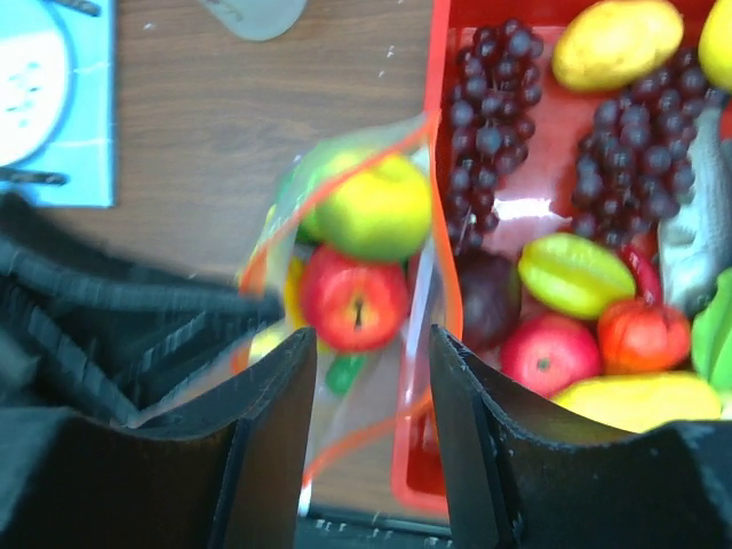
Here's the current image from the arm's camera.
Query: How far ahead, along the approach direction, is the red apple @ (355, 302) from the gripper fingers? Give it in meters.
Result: 0.092
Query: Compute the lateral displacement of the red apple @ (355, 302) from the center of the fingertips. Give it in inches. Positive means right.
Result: -0.5
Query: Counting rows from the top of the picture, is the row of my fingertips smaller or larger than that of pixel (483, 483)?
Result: smaller
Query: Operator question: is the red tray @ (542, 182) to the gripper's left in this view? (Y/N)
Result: N
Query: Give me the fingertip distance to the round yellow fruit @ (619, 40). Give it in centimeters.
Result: 33.4
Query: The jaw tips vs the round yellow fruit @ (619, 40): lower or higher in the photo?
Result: lower
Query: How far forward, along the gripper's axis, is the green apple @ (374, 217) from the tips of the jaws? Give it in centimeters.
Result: 10.6
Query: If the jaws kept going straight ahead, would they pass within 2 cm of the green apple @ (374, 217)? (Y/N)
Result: N
